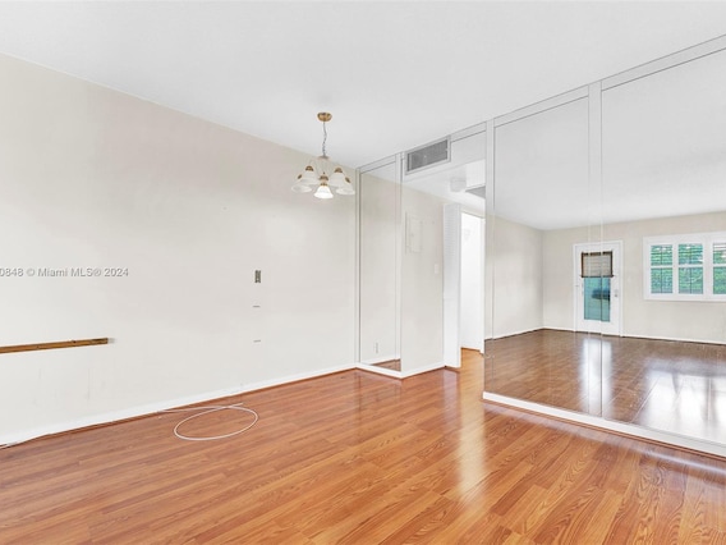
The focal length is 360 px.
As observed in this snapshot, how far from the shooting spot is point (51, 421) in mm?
2832

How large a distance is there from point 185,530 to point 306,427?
1.29 meters

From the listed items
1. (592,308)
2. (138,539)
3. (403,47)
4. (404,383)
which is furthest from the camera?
(404,383)

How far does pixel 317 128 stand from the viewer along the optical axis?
152 inches

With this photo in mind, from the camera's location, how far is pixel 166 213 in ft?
11.2

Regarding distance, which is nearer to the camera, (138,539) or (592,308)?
(138,539)

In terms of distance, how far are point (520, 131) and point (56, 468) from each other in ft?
14.6

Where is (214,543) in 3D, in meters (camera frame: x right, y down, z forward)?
(-0.68, 1.24, 1.68)

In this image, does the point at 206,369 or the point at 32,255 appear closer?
the point at 32,255

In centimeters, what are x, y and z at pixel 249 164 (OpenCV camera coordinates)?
(-123, -118, 400)

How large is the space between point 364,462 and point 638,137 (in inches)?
124

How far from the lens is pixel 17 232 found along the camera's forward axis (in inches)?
107

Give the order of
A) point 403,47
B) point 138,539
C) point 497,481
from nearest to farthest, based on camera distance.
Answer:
point 138,539 < point 497,481 < point 403,47

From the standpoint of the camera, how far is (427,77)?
290 cm

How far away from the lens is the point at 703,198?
2.45 meters

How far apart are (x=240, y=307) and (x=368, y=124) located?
92.5 inches

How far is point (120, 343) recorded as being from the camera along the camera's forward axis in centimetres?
315

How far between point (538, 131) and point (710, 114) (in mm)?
1189

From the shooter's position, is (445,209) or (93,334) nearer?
(93,334)

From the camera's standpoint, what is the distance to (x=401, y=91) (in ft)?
10.2

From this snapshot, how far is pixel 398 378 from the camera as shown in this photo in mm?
4575

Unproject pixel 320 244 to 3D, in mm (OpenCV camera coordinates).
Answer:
(-543, -355, 4667)

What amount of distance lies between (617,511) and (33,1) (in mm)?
4362
